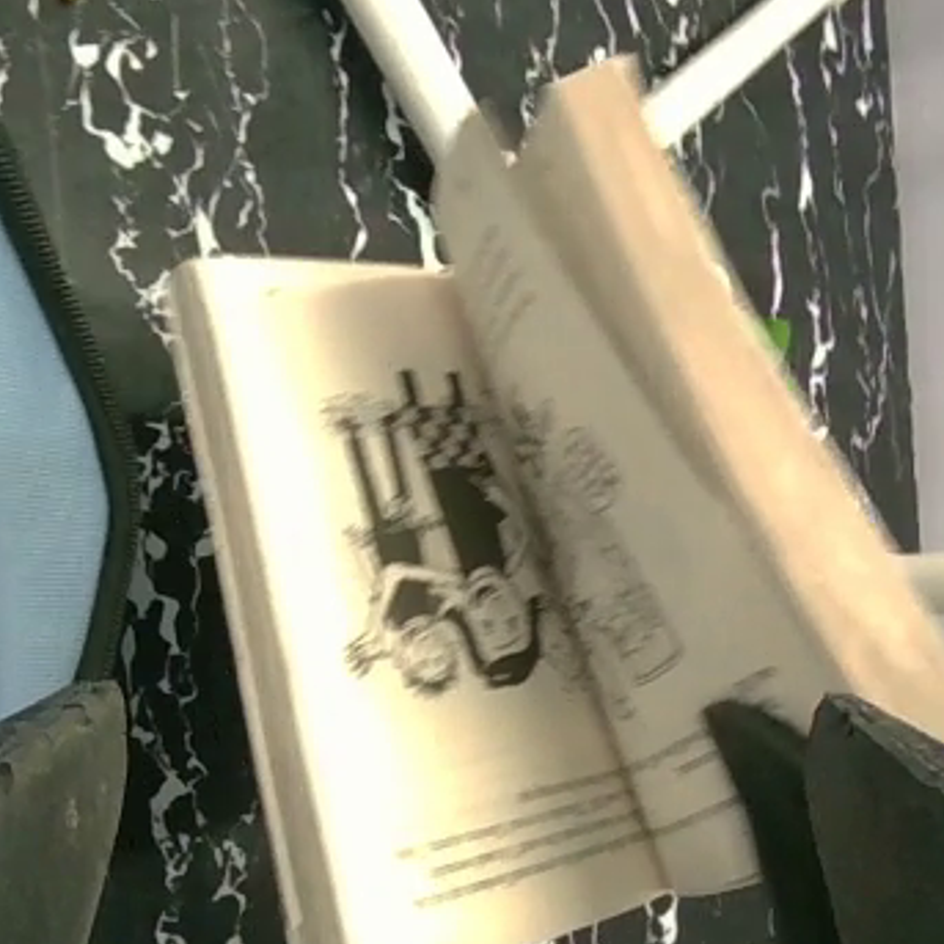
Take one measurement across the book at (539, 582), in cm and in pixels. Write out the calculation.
Real size: about 19.4 cm
Edge pixels: (413, 268), (662, 889)
Apparent size = sqrt((662 - 413)^2 + (889 - 268)^2) = 669 px
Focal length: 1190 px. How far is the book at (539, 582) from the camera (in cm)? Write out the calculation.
Distance = focal length * real size / apparent size = 1190 * 19.4 / 669 = 34.5 cm
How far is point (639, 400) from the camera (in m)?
0.281
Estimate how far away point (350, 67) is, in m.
0.448
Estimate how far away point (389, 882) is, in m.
0.292
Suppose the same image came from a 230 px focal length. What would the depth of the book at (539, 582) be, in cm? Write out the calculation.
Distance = focal length * real size / apparent size = 230 * 19.4 / 669 = 6.7 cm
